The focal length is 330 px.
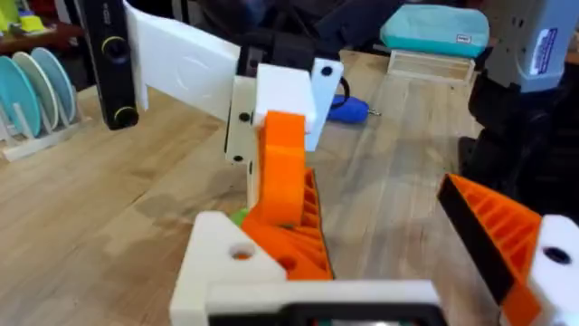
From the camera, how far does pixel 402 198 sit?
431mm

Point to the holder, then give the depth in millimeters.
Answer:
(39,140), 476 millimeters

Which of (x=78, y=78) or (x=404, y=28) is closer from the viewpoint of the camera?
(x=404, y=28)

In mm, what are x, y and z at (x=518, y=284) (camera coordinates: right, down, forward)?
(74, 38, 105)

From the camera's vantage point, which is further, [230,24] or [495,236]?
[230,24]

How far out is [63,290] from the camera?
302 mm

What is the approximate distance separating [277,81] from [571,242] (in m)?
0.142

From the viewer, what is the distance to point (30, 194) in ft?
1.325

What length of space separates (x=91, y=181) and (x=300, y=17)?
1.121 feet

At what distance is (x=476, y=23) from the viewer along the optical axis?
0.735m

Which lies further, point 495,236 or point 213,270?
point 495,236

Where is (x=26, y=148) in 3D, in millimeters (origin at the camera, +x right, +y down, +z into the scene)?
(-368, -26, 466)

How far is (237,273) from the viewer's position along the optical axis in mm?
97

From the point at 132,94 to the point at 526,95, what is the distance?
0.398 meters

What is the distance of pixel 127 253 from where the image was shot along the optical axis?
0.339 m

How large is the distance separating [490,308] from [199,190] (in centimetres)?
34.1

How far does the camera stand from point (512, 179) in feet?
1.355

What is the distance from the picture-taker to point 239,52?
22.8 cm
